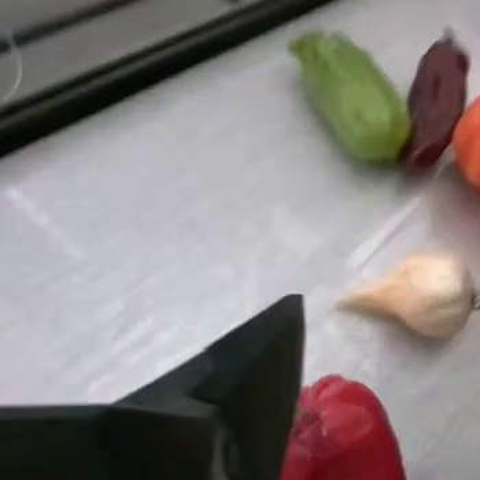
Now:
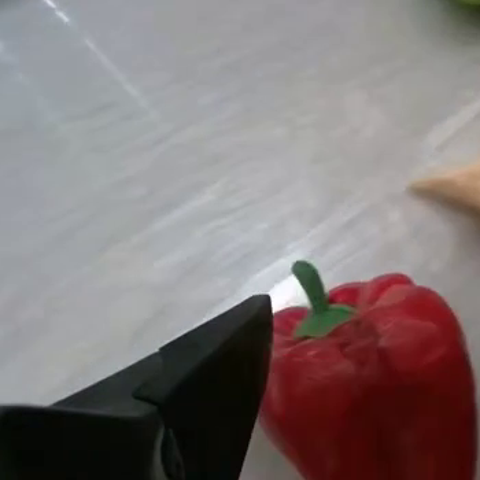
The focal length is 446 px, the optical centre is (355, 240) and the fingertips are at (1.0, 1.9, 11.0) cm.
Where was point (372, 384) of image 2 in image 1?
[322, 458]
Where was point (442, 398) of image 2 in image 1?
[374, 462]
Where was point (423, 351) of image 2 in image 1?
[357, 427]
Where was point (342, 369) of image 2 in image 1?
[299, 450]
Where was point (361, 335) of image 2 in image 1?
[309, 424]
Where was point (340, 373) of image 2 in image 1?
[298, 453]
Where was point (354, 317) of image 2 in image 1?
[304, 411]
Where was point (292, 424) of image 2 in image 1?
out of view
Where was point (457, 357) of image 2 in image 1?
[382, 429]
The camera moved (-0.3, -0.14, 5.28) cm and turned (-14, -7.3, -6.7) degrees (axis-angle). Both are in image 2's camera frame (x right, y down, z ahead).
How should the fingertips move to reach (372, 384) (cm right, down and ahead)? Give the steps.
In image 1: (322, 458)
Lens distortion: small
Corrected for the turn = (322, 458) rotated by (14, 7.3, 6.7) degrees = (362, 333)
Shift in y = 333 − 384 = -51 px
Pixels from centre = 333 − 240 = 93 px
Depth = (focal length × move down − pixels from centre × move ahead) / shift = (446 × (-0.14) − 93 × 5.28) / (-51) = (-62.44 − 491.04) / (-51) = -553.48 / (-51) = 10.9 cm
Right of the camera = (x − centre x) × depth / focal length = (372 − 355) × 10.9 / 446 = 0.4 cm
Down from the camera = (y − centre y) × depth / focal length = (384 − 240) × 10.9 / 446 = 3.5 cm
Offset = (right, down, depth) − fingertips = (0.4, 3.5, 10.9) − (1.0, 1.9, 11.0) = (-0.6, 1.6, -0.1) cm
Is that point where the fingertips would close? maybe
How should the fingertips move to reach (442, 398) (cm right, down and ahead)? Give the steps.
In image 1: (374, 462)
Lens distortion: small
Corrected for the turn = (374, 462) rotated by (14, 7.3, 6.7) degrees = (409, 344)
Shift in y = 344 − 398 = -54 px
Pixels from centre = 344 − 240 = 104 px
Depth = (focal length × move down − pixels from centre × move ahead) / shift = (446 × (-0.14) − 104 × 5.28) / (-54) = (-62.44 − 549.12) / (-54) = -611.56 / (-54) = 11.3 cm
Right of the camera = (x − centre x) × depth / focal length = (442 − 355) × 11.3 / 446 = 2.2 cm
Down from the camera = (y − centre y) × depth / focal length = (398 − 240) × 11.3 / 446 = 4.0 cm
Offset = (right, down, depth) − fingertips = (2.2, 4.0, 11.3) − (1.0, 1.9, 11.0) = (1.2, 2.1, 0.3) cm
Is that point where the fingertips would close? no
